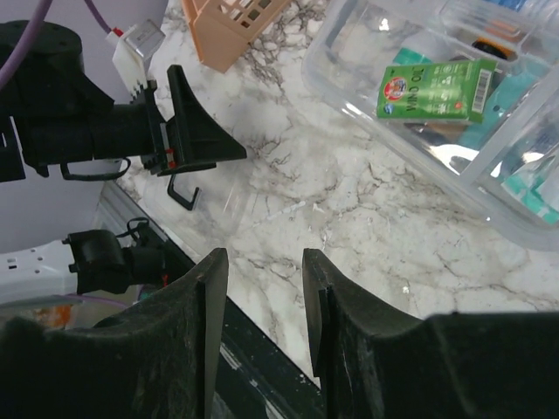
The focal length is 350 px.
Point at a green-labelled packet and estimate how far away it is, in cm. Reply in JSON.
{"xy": [447, 92], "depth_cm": 19.3}
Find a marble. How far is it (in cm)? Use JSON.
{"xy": [323, 187], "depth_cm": 39.3}
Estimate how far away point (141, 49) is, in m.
0.345
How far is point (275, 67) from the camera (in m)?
0.451
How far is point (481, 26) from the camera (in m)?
0.269
